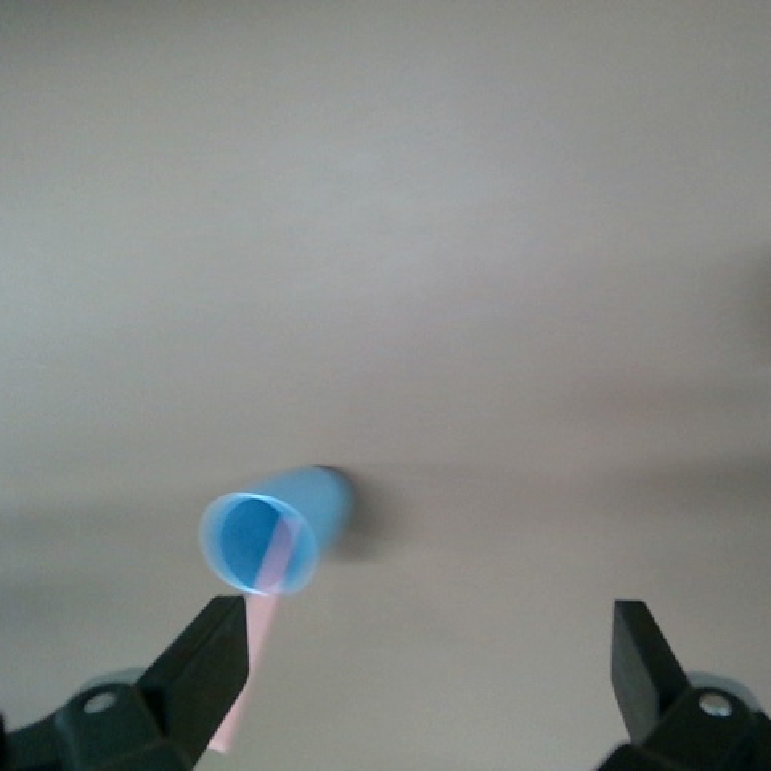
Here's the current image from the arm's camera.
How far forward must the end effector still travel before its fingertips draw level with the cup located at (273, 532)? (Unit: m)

0.338 metres

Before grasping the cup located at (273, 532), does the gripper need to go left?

yes

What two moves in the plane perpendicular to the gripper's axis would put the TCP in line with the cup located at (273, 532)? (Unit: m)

0.154 metres left; 0.099 metres down

